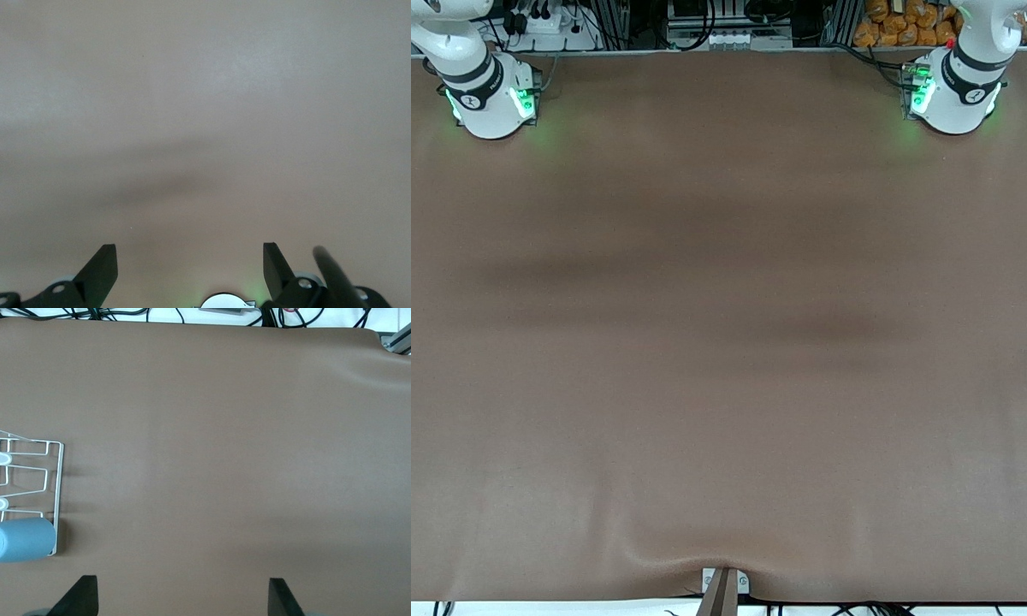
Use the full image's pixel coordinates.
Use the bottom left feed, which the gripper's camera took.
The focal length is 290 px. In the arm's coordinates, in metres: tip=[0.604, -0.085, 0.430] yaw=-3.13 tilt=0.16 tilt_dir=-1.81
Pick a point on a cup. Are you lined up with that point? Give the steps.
Cup: at (16, 539)
Where the gripper would land: (189, 529)
Offset right in the image ~ -0.265 m
Offset up in the image ~ 0.000 m
Image right, in the arm's axes = (cos(yaw), sin(yaw)) = (cos(-3.13), sin(-3.13)) = (-1.000, -0.012)
Image up, in the arm's axes = (-sin(yaw), cos(yaw)) = (0.012, -1.000)
Move = offset right * image right + offset up * image up = -0.265 * (-1.000, -0.012) + 0.000 * (0.012, -1.000) = (0.265, 0.003) m
New position = tip + move = (0.604, -0.085) + (0.265, 0.003) = (0.869, -0.082) m
Distance to move = sqrt(0.265**2 + 0.003**2) = 0.265 m
Lined up (within 0.02 m)? 0.265 >= 0.02, so no
